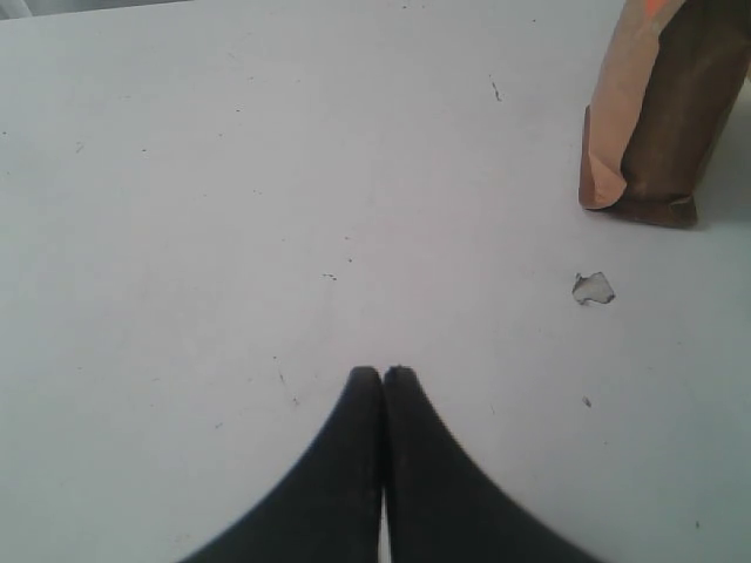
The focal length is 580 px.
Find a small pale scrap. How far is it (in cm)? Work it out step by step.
Position in the image: (593, 287)
Edges: (571, 289), (611, 287)
Size in the image = √((611 - 571)² + (289 - 287)²) = 40 px
Physical size ≈ 2.0 cm
Depth = focal length · physical size / size in the image = 580 · 2.0 / 40 = 29.0 cm
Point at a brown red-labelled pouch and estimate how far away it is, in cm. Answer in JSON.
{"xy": [657, 117], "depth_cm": 28.8}
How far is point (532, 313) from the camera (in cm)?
28.6
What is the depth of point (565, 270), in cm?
30.6
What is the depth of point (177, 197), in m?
0.38
